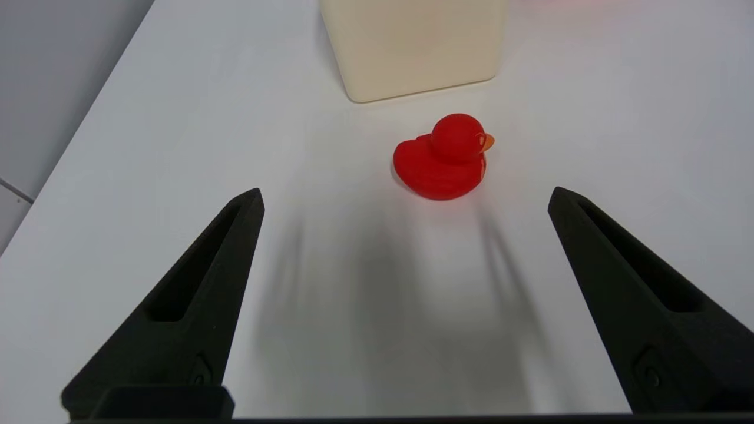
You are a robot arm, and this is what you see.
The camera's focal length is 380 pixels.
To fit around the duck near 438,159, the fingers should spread 5.3 centimetres.
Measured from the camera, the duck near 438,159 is 20.9 centimetres away.
